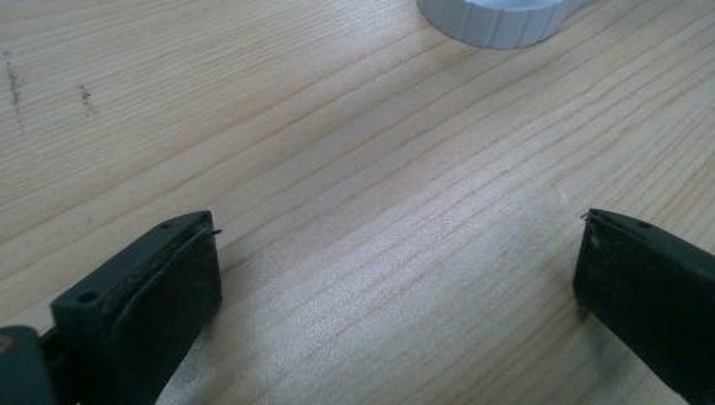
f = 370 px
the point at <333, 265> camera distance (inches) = 4
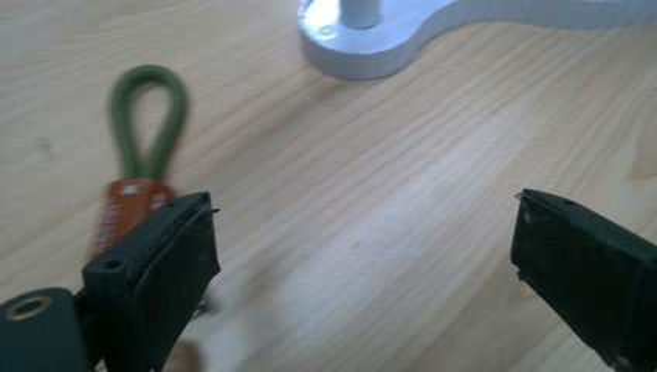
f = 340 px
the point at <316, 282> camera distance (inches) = 5
